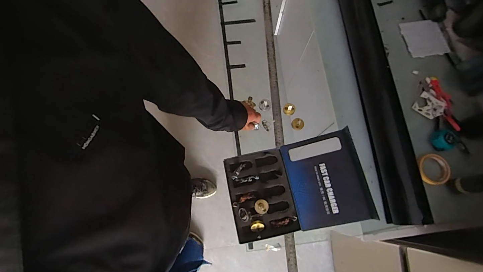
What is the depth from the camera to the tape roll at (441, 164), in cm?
74.5
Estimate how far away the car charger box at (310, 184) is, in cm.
67.3
